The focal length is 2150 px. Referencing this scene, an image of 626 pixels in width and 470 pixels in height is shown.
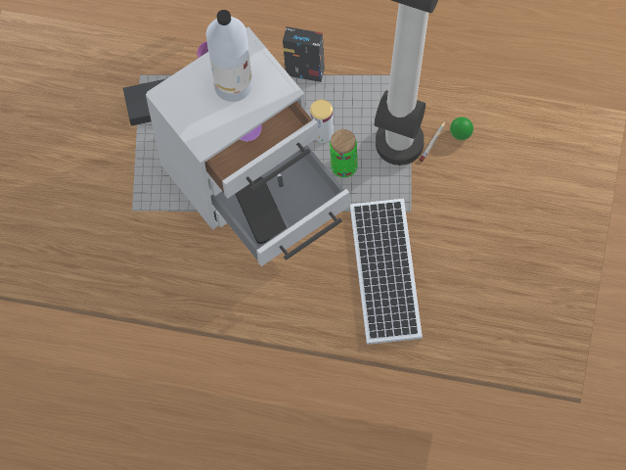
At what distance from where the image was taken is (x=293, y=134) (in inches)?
190.36

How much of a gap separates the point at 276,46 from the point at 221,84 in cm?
146.0

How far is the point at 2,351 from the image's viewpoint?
587.7 cm

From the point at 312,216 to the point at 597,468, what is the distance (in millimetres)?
1245

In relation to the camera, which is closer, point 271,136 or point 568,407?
point 271,136

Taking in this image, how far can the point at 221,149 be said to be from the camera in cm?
481.6

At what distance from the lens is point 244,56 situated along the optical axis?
4705 mm

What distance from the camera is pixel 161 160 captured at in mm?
5162

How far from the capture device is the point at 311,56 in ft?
16.976

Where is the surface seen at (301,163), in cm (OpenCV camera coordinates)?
(-2.7, -17.0, 508.4)

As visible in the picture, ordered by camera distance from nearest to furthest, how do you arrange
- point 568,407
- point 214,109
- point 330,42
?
1. point 214,109
2. point 568,407
3. point 330,42

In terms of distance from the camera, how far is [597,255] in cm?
507.4

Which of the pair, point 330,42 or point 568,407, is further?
point 330,42

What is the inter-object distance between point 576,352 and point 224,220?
2.903ft

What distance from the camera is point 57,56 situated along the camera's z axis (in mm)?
5341

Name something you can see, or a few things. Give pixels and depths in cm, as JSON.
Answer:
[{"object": "bottle", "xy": [229, 57], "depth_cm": 467.2}, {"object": "ball", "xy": [462, 128], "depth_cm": 516.2}]

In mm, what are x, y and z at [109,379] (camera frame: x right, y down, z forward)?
(-554, 392, 5833)

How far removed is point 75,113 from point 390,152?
784mm
